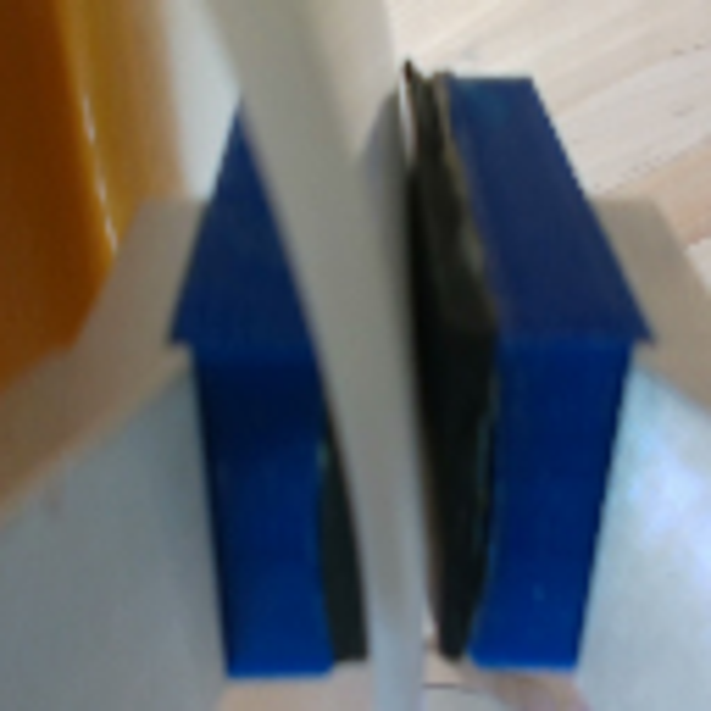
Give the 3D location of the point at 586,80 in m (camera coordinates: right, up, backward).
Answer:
(0.093, 0.083, -0.279)

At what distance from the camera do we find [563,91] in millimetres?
281

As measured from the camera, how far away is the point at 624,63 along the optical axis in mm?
276

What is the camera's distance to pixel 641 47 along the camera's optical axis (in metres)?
0.273

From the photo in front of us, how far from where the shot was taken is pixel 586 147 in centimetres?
29.2

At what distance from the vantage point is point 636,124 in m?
0.287

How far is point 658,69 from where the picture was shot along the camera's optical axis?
277 millimetres

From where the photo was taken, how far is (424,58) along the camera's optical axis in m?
0.274

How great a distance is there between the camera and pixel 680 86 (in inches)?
11.01

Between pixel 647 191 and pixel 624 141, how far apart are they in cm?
2.2

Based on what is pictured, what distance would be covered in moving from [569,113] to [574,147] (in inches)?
0.46

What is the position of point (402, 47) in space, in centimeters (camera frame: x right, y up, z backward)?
(1.8, 9.1, -27.2)

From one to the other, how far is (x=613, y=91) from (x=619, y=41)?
1.5 centimetres

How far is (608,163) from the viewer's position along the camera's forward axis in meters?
0.295

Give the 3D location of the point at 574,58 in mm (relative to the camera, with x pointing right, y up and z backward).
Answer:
(87, 88, -275)
